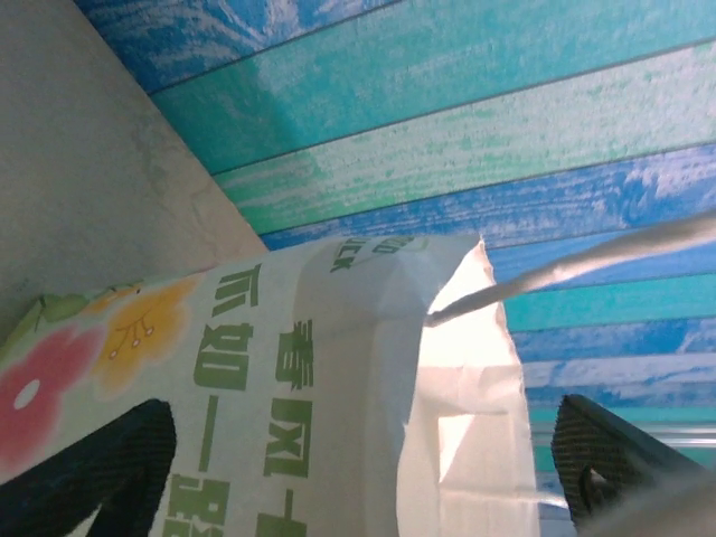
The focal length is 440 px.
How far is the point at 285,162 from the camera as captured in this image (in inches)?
17.15

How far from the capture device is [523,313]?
1.974 ft

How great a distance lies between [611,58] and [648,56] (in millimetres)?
26

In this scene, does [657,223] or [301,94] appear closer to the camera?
[301,94]

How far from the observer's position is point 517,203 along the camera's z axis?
1.476 ft

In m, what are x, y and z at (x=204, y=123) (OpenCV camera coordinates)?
(-0.146, -0.136, 0.406)

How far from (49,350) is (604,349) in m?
0.691

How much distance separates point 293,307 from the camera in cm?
13.6

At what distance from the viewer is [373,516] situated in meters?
0.101

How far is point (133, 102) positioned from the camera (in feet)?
1.152

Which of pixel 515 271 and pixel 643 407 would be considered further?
pixel 643 407

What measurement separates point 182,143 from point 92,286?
0.165 meters

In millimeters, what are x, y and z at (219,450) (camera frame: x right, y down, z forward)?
(-40, 51, 123)

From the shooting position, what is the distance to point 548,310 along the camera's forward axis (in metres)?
0.589

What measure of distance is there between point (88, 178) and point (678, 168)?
0.495m

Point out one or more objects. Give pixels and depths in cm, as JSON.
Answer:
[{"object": "paper bag", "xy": [336, 380], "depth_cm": 11.8}]

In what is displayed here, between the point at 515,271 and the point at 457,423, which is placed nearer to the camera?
the point at 457,423

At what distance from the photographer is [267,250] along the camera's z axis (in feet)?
1.682
